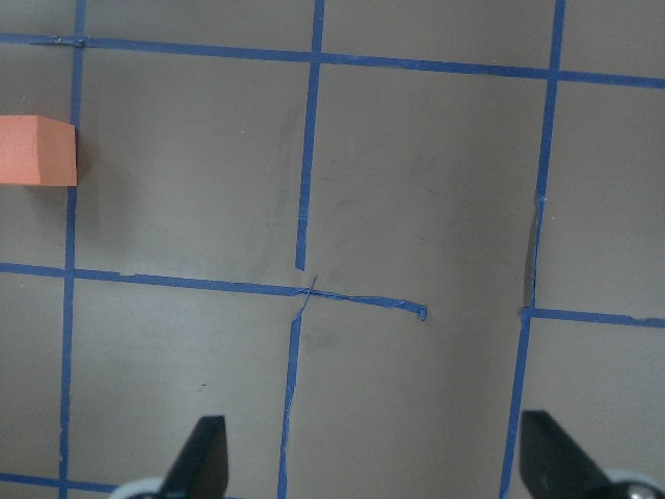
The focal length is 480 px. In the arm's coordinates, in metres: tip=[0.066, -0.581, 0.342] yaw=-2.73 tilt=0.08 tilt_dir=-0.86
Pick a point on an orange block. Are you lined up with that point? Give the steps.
Orange block: at (37, 145)
Going straight down, the gripper lands at: (357, 299)
Error right in the picture ≈ -0.289 m
Error up in the picture ≈ 0.155 m
Picture right, in the arm's axes = (cos(yaw), sin(yaw)) = (cos(-2.73), sin(-2.73)) = (-0.916, -0.400)
Picture up, in the arm's axes = (-sin(yaw), cos(yaw)) = (0.400, -0.916)
Move = error right × picture right + error up × picture up = -0.289 × (-0.916, -0.400) + 0.155 × (0.400, -0.916) = (0.327, -0.026) m
Target = tip + move = (0.066, -0.581) + (0.327, -0.026) = (0.393, -0.607) m
Length of the move = √(0.327² + (-0.026)²) = 0.328 m
Lined up (within 0.02 m)? 0.328 ≥ 0.02, so no
